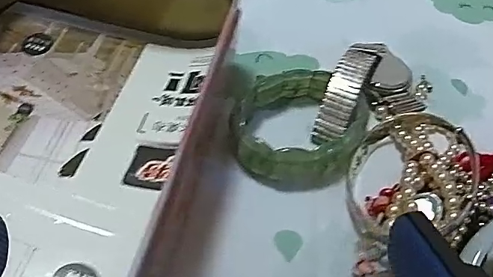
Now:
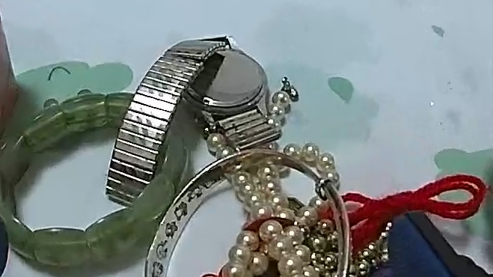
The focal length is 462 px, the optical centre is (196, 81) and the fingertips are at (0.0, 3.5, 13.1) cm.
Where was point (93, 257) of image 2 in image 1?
[312, 173]
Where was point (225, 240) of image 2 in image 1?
[392, 173]
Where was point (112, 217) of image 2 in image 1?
[329, 145]
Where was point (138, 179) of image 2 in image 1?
[338, 126]
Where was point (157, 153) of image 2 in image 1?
[352, 111]
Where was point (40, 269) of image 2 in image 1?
[265, 183]
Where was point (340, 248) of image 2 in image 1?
[470, 177]
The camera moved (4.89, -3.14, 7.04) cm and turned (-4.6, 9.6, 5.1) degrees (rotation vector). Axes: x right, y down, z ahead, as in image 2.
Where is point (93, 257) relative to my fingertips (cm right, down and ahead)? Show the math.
In image 1: (312, 173)
Lens distortion: too large to triangulate
Depth by eye ≈ 12.6 cm
Right of the camera ≈ -3.0 cm
Down from the camera ≈ 5.1 cm
Offset = (right, down, depth) − fingertips = (-3.0, 5.1, 12.6) − (0.0, 3.5, 13.1) = (-3.0, 1.6, -0.5) cm
Between the fingers? maybe
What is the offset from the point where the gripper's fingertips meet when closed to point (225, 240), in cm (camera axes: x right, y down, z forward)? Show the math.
In image 1: (392, 173)
Lens distortion: noticeable, but triangulation still works here
Corrected for the turn = (392, 173) rotated by (4.6, -9.6, -5.1) degrees = (310, 118)
Parallax in y = 118 − 240 = -122 px
Pixels from centre = 118 − 81 = 37 px
Depth = (focal length × move down − pixels from centre × move ahead) ÷ parallax = (462 × (-3.14) − 37 × 7.04) ÷ (-122) = (-1450.68 − 260.48) ÷ (-122) = -1711.16 ÷ (-122) = 14.0 cm
Right of the camera ≈ 0.9 cm
Down from the camera ≈ 5.0 cm
Offset = (right, down, depth) − fingertips = (0.9, 5.0, 14.0) − (0.0, 3.5, 13.1) = (0.9, 1.5, 0.9) cm
Between the fingers? maybe
